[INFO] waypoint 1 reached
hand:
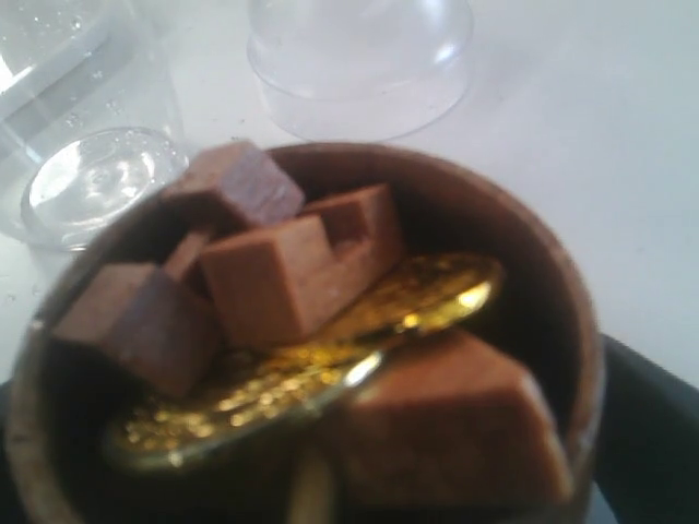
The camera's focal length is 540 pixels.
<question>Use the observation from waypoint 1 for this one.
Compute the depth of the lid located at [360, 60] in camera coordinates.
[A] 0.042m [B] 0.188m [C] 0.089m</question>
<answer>[B]</answer>
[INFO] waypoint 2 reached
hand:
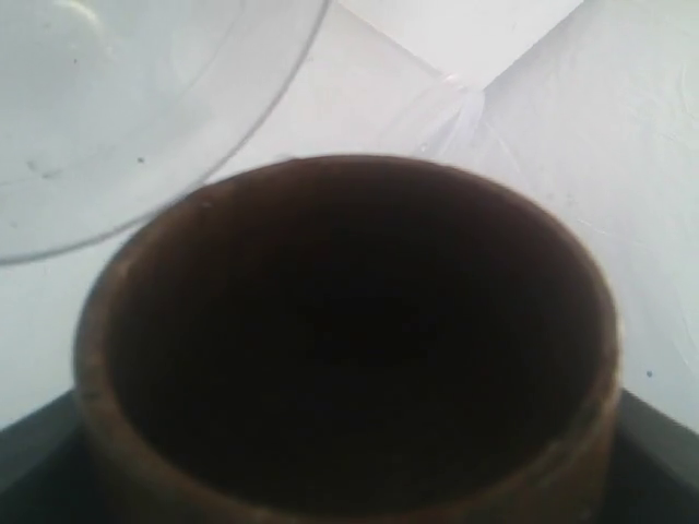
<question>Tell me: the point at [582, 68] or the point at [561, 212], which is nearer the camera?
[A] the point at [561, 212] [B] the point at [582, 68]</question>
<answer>[A]</answer>
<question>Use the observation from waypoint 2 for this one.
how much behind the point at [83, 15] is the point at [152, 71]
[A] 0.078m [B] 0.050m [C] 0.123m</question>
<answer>[B]</answer>
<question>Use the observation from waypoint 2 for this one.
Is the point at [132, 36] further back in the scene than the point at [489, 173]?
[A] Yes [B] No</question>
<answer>[B]</answer>
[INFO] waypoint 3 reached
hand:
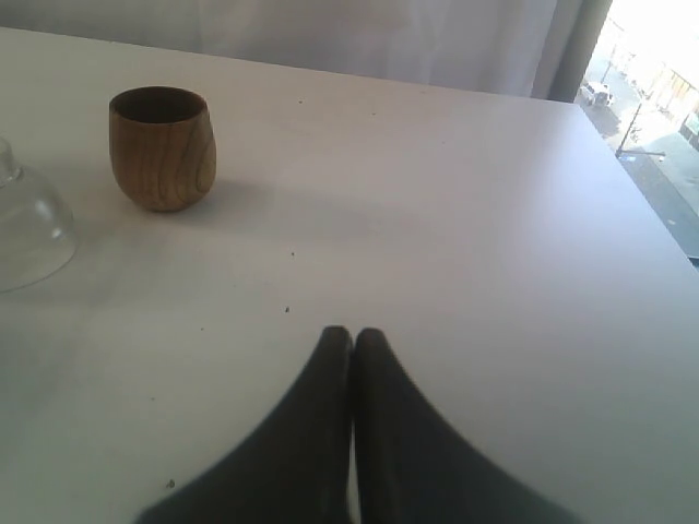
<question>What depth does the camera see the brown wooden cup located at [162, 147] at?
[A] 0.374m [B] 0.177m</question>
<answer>[A]</answer>
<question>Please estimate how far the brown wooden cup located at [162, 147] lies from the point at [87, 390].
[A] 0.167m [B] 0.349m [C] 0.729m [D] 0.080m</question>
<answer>[A]</answer>
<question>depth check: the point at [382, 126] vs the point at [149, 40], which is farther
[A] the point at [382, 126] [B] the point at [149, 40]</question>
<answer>[B]</answer>
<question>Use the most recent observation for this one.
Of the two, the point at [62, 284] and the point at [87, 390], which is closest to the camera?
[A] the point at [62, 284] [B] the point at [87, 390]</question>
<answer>[B]</answer>
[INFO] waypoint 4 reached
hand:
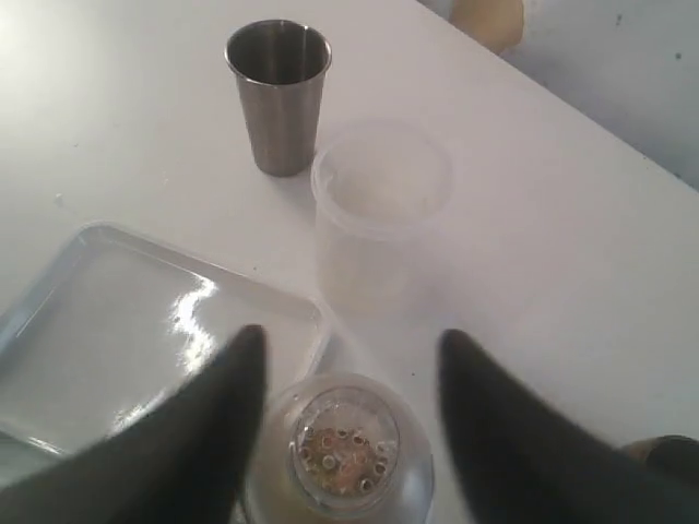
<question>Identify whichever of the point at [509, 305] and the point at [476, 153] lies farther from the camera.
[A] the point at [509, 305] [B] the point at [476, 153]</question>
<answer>[B]</answer>
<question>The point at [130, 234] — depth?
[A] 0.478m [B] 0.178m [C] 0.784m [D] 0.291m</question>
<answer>[A]</answer>
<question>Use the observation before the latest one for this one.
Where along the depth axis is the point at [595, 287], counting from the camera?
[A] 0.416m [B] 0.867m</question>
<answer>[A]</answer>
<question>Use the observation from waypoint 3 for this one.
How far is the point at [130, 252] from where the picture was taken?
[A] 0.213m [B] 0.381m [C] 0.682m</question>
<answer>[B]</answer>
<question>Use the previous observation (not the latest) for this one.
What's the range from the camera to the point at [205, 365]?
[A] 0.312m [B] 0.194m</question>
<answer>[A]</answer>
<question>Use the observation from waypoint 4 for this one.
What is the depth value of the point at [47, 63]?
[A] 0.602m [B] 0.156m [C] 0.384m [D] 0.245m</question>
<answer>[A]</answer>
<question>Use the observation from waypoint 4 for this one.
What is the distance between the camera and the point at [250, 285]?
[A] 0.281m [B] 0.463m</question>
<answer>[B]</answer>
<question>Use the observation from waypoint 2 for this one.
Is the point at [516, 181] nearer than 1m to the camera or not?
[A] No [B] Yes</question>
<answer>[B]</answer>
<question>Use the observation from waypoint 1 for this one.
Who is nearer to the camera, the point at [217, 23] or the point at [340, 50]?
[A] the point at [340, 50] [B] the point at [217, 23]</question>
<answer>[A]</answer>
